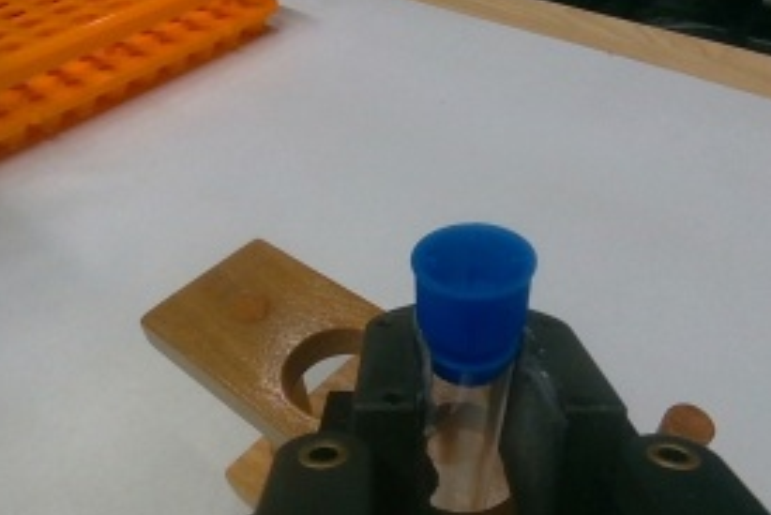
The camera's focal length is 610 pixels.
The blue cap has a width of 1.2 cm.
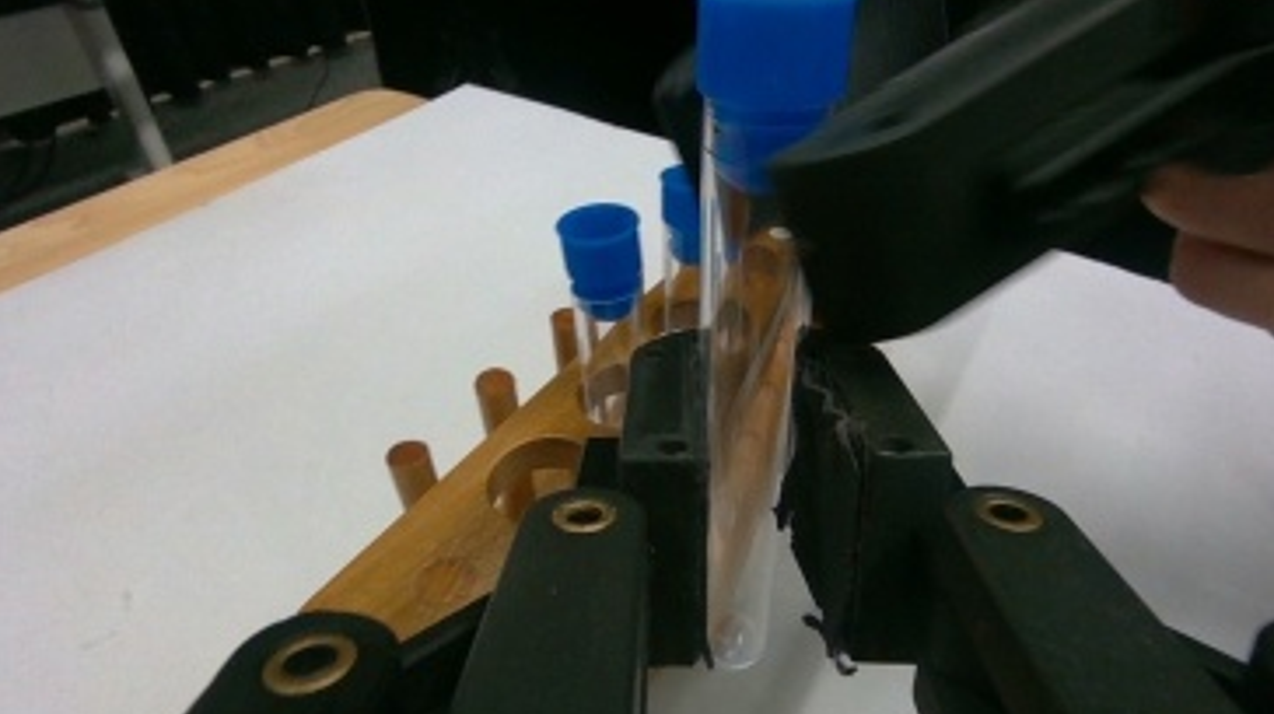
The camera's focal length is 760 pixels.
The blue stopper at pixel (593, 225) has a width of 1.4 cm.
